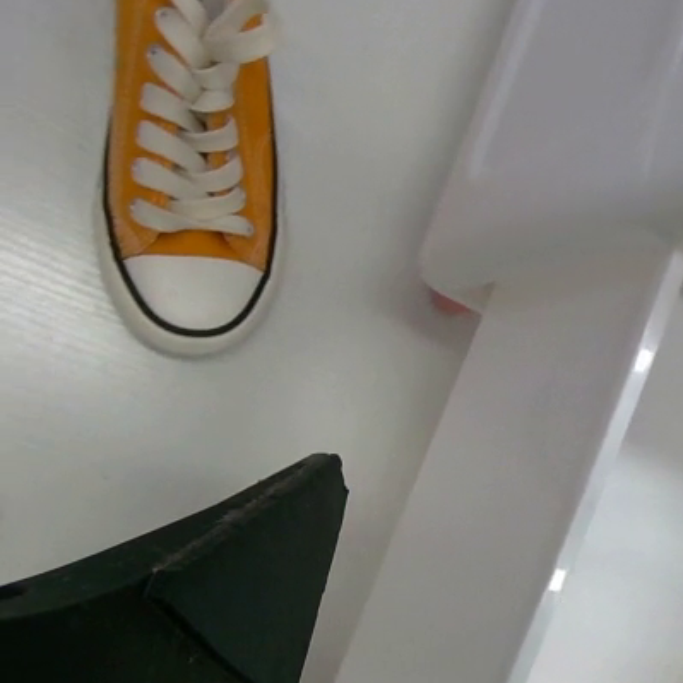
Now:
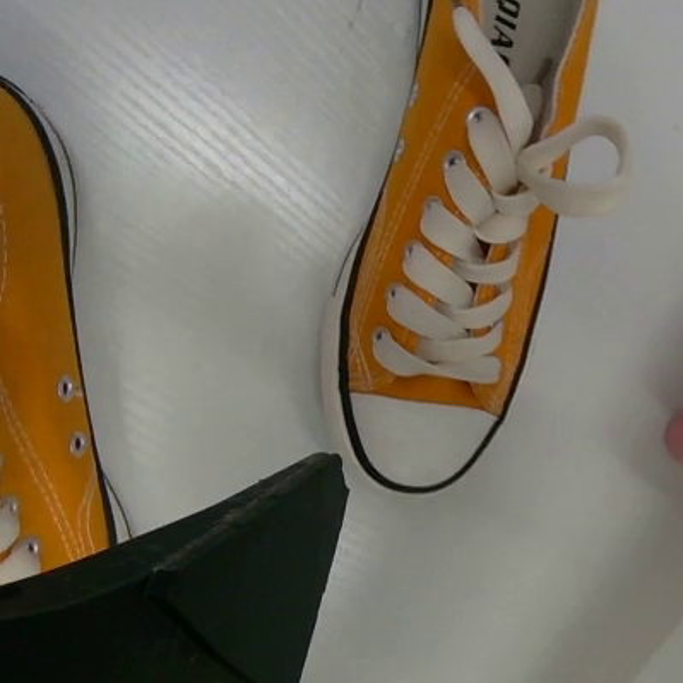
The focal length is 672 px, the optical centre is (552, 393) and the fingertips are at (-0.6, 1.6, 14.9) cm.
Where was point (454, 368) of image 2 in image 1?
[207, 223]
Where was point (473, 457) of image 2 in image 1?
[250, 303]
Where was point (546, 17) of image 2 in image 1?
out of view
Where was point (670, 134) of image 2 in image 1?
[362, 50]
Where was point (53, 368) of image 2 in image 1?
out of view
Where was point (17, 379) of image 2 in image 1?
out of view
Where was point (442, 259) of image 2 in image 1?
[168, 129]
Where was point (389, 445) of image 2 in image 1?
[169, 297]
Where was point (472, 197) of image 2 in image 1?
[177, 75]
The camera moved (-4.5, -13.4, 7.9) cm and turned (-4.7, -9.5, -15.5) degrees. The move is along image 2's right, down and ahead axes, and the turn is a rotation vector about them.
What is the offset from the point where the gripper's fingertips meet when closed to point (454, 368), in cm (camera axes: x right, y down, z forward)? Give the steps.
Same point in image 1: (207, 223)
Lens distortion: small
Without the rotation = (207, 223) rotated by (4.7, 9.5, 15.5) degrees = (391, 107)
Parallax in y = 107 - 368 = -261 px
Pixels from centre = 107 - 393 = -286 px
Depth = (focal length * move down - pixels from centre * move ahead) / parallax = (672 * (-13.4) - (-286) * 7.9) / (-261) = (-9004.8 - (-2259.4)) / (-261) = -6745.4 / (-261) = 25.8 cm
Right of the camera = (x - centre x) * depth / focal length = (454 - 552) * 25.8 / 672 = -3.8 cm
Down from the camera = (y - centre y) * depth / focal length = (368 - 393) * 25.8 / 672 = -1.0 cm
Offset = (right, down, depth) - fingertips = (-3.8, -1.0, 25.8) - (-0.6, 1.6, 14.9) = (-3.2, -2.6, 10.9) cm
Between the fingers? no
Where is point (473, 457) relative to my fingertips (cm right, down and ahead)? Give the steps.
Same point in image 1: (250, 303)
Lens distortion: small
Without the rotation = (250, 303) rotated by (4.7, 9.5, 15.5) degrees = (411, 193)
Parallax in y = 193 - 457 = -264 px
Pixels from centre = 193 - 393 = -200 px
Depth = (focal length * move down - pixels from centre * move ahead) / parallax = (672 * (-13.4) - (-200) * 7.9) / (-264) = (-9004.8 - (-1580)) / (-264) = -7424.8 / (-264) = 28.1 cm
Right of the camera = (x - centre x) * depth / focal length = (473 - 552) * 28.1 / 672 = -3.3 cm
Down from the camera = (y - centre y) * depth / focal length = (457 - 393) * 28.1 / 672 = 2.7 cm
Offset = (right, down, depth) - fingertips = (-3.3, 2.7, 28.1) - (-0.6, 1.6, 14.9) = (-2.7, 1.1, 13.2) cm
Between the fingers? no
